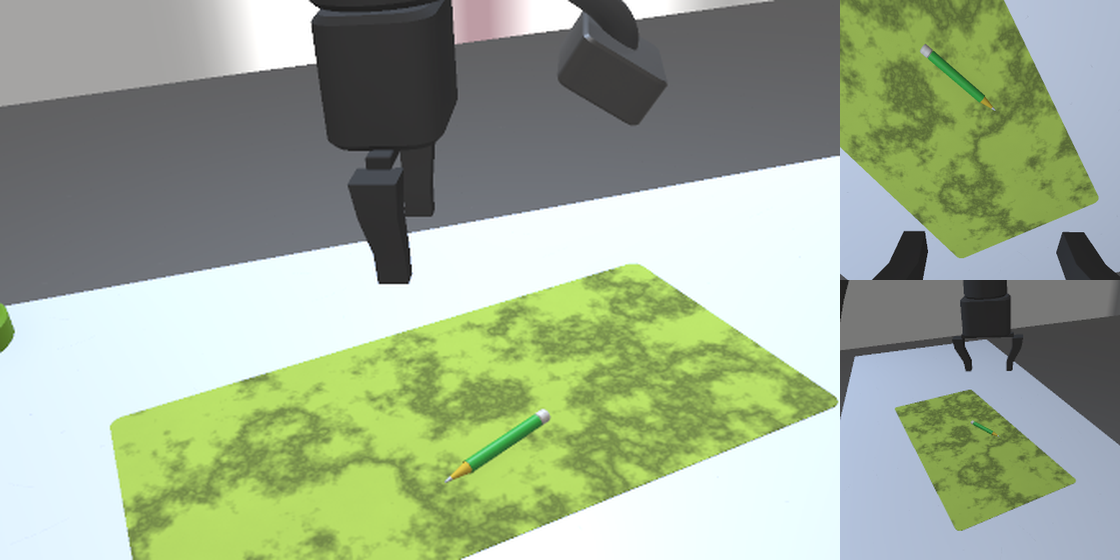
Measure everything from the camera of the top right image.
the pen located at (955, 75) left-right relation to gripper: left
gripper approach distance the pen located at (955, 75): 14.7 cm
